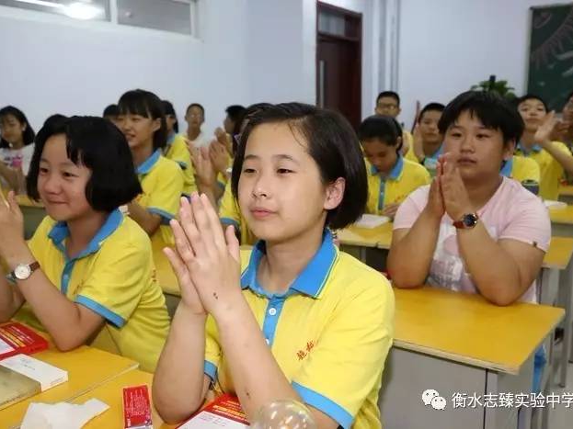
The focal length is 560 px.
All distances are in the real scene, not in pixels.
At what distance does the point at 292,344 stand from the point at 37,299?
0.65 m

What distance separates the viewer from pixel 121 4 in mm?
5338

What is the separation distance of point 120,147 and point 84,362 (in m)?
0.62

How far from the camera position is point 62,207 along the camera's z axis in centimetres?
156

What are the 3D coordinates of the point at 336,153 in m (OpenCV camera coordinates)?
(0.10, -0.12, 1.09)

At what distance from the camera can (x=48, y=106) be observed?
4.84 meters

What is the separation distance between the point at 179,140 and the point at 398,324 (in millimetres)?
3412

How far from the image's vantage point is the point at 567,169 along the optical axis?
417 centimetres

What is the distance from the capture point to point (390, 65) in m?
8.31

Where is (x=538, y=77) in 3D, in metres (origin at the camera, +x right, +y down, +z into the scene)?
(3.21, -1.75, 7.24)

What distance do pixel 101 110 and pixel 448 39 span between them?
4.98 metres

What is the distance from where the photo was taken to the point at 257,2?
6.67m

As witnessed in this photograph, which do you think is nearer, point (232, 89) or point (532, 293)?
point (532, 293)

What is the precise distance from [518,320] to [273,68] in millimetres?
5588

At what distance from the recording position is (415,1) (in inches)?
317

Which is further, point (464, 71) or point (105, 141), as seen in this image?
point (464, 71)

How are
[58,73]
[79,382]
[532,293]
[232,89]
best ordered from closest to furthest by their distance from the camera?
1. [79,382]
2. [532,293]
3. [58,73]
4. [232,89]

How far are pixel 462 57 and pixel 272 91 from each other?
9.25 ft

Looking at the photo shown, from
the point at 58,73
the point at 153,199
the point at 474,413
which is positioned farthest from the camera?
the point at 58,73

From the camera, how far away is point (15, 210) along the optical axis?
1.37m

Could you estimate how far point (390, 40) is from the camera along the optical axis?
8257 millimetres

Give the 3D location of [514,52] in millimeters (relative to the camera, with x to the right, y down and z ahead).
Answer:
(2967, -2107, 7389)
